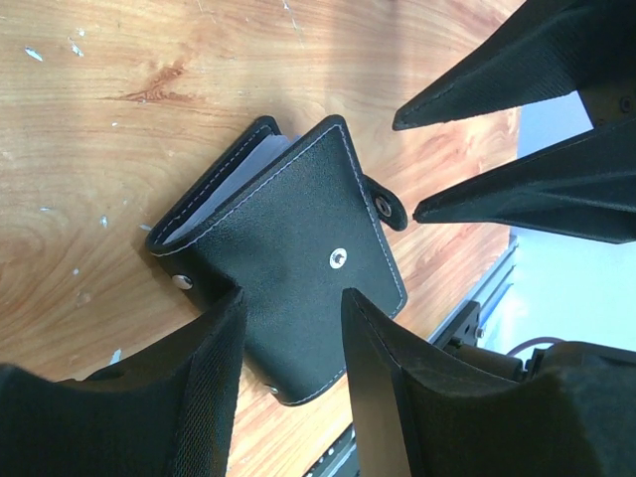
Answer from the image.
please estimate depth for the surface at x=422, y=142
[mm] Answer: 303
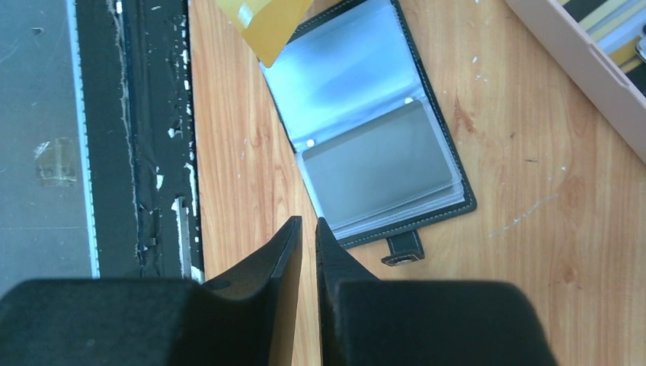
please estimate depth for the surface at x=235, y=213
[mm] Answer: 264
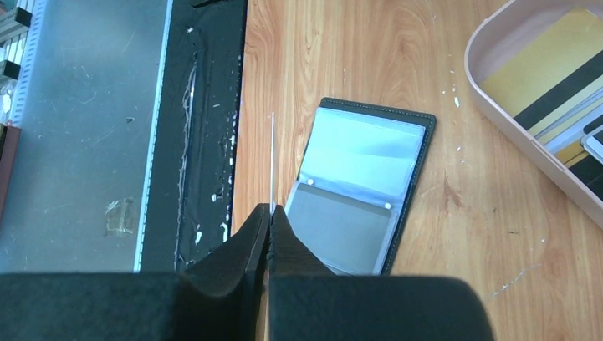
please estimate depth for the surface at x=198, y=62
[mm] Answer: 426
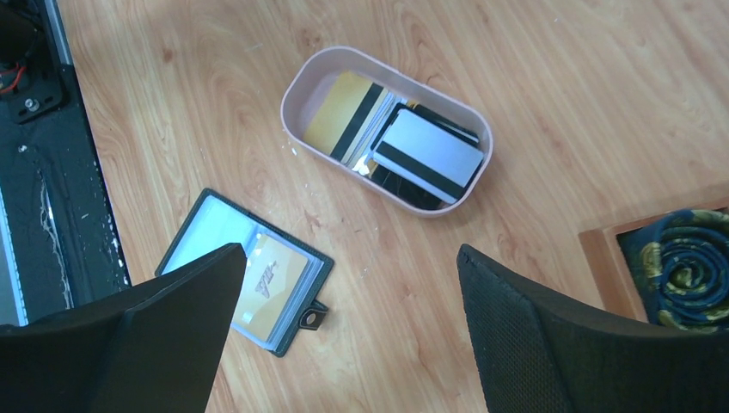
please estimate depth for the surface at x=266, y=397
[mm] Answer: 342
